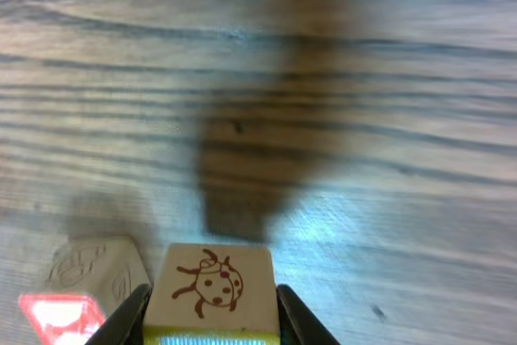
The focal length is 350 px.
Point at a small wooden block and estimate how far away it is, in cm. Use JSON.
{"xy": [210, 323], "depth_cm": 7.5}
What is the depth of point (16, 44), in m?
0.102
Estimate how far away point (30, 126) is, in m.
0.115
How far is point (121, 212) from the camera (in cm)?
12.4
